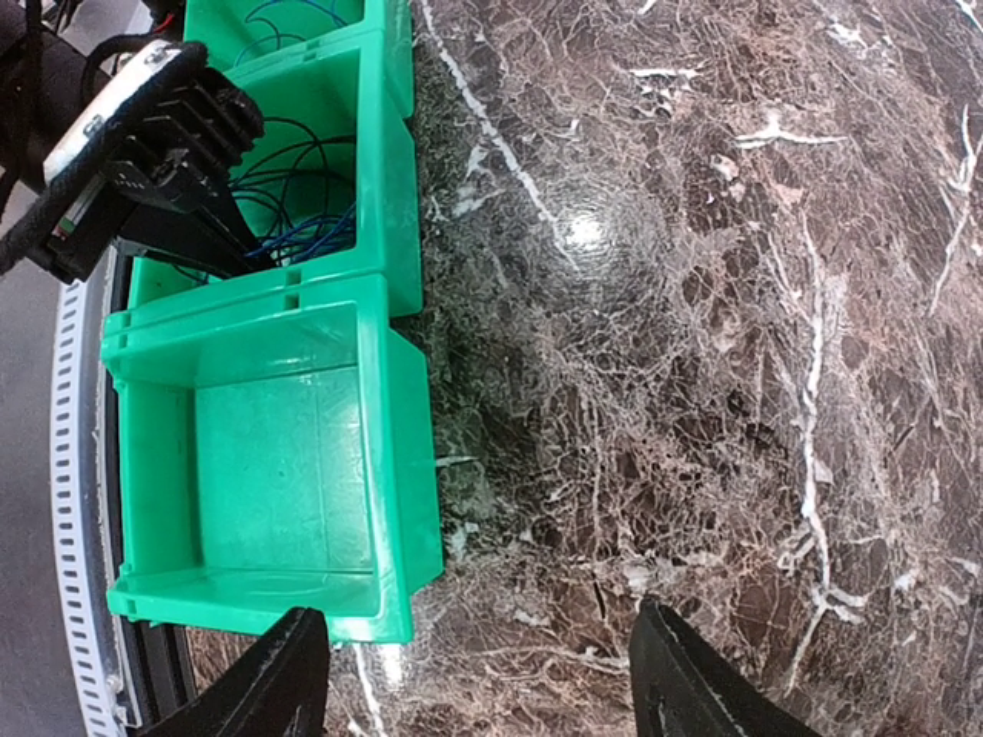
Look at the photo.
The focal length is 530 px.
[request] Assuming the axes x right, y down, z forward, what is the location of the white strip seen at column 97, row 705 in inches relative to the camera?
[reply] -10.2, 9.0, 9.6
